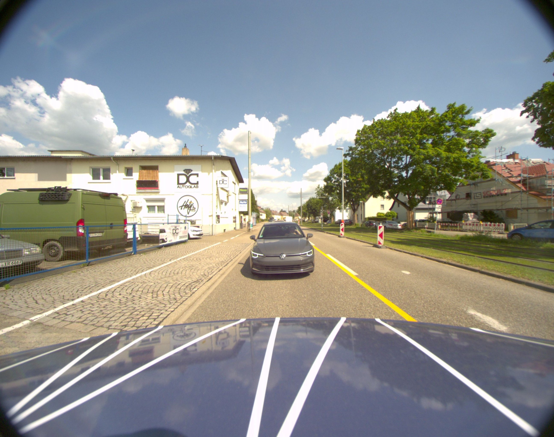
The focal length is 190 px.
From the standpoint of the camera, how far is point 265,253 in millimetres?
4968

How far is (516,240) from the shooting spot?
12515mm

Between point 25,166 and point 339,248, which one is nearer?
point 339,248

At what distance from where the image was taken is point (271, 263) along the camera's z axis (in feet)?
15.7

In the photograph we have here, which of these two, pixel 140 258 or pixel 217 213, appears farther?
pixel 217 213

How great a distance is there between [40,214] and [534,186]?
1575 inches

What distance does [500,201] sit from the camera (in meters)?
25.7

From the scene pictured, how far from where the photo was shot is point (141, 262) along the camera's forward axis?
726cm

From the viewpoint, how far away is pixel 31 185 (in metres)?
17.9

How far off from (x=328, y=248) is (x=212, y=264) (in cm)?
624

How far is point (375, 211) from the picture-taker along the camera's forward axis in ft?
196

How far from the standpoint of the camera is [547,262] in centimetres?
729

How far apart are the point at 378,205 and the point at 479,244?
167ft

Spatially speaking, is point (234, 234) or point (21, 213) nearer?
point (21, 213)

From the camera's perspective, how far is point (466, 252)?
962 cm

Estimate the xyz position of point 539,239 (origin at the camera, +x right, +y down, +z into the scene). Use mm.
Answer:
(15377, 1124, 11444)

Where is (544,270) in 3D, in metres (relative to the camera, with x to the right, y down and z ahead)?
(8.50, 1.60, 6.21)

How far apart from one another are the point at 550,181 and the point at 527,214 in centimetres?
428

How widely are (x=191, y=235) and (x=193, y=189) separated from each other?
5576 mm

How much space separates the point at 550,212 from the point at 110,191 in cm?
4647

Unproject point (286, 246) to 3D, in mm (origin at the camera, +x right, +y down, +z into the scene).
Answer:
(220, 728, 5399)

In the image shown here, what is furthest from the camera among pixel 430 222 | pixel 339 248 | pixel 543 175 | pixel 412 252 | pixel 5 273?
pixel 430 222

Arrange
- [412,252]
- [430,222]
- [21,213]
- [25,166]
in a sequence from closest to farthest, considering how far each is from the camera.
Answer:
[21,213], [412,252], [25,166], [430,222]
